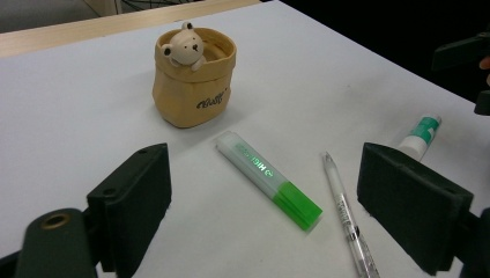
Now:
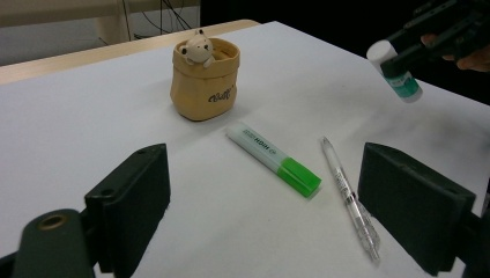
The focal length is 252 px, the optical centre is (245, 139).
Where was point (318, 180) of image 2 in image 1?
[319, 211]
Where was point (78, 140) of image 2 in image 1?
[37, 151]
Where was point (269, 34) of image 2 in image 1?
[270, 16]
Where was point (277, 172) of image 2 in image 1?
[274, 198]
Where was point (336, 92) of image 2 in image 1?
[341, 93]
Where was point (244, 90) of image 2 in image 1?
[239, 88]
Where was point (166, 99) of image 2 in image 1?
[149, 96]
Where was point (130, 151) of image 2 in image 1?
[101, 166]
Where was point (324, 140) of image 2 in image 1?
[326, 157]
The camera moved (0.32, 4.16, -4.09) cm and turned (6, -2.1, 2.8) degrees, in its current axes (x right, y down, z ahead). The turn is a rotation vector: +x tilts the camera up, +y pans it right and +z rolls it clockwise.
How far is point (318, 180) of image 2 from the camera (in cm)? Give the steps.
Match in image 1: (319, 211)
Lens distortion: small
Corrected for the turn = (319, 211) rotated by (-6, 2.1, -2.8) degrees = (336, 237)
Disparity in y = 237 - 180 = 57 px
Pixels from centre = 237 - 139 = 98 px
Depth = (focal length × move down - pixels from centre × move ahead) / disparity = (252 × 4.16 - 98 × (-4.09)) / 57 = (1048.32 - (-400.82)) / 57 = 1449.14 / 57 = 25.4 cm
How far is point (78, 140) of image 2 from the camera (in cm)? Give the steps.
Match in image 1: (37, 151)
Lens distortion: small
Corrected for the turn = (37, 151) rotated by (-6, 2.1, -2.8) degrees = (51, 187)
Disparity in y = 187 - 140 = 47 px
Pixels from centre = 187 - 139 = 48 px
Depth = (focal length × move down - pixels from centre × move ahead) / disparity = (252 × 4.16 - 48 × (-4.09)) / 47 = (1048.32 - (-196.32)) / 47 = 1244.64 / 47 = 26.5 cm
